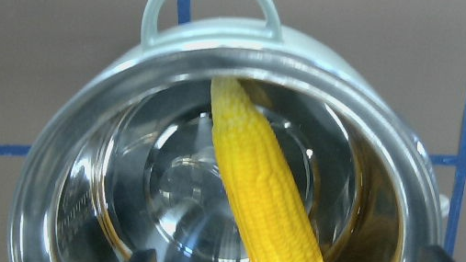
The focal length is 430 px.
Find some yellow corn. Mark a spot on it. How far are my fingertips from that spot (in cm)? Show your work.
Where the fingertips would meet: at (283, 257), depth ≈ 16.0 cm
Yellow corn: at (279, 241), depth ≈ 27.8 cm
Ahead = object depth − fingertip depth = 27.8 − 16.0 = 11.8 cm
Right of the fingertips ≈ 0.6 cm
Down from the fingertips ≈ 3.2 cm
Straight-line distance = √(ahead² + right² + down²) = √(11.8² + 0.6² + 3.2²) = 12.2 cm
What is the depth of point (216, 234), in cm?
33.5
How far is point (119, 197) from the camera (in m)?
0.319
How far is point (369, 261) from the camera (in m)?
0.285
